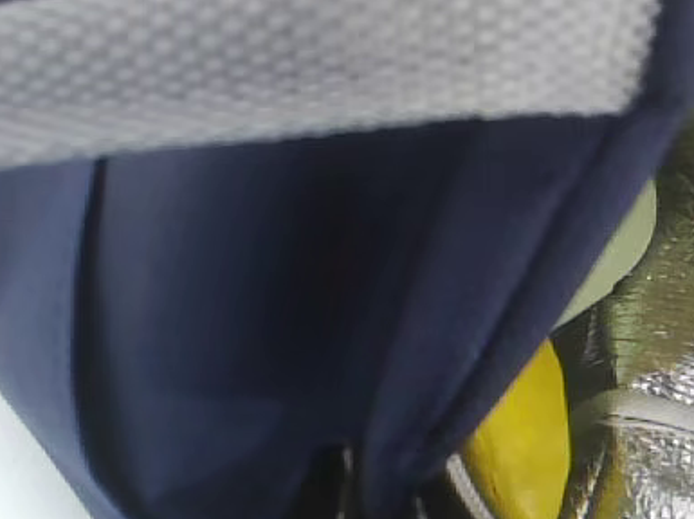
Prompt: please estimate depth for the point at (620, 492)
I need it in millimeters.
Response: 258 millimeters

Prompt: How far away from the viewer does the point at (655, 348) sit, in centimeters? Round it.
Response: 27 centimeters

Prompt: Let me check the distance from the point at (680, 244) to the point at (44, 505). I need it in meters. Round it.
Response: 0.20 meters

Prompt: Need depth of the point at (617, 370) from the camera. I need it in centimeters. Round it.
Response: 27 centimeters

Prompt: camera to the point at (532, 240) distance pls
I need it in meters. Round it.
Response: 0.10 meters

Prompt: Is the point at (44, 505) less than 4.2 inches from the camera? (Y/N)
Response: N

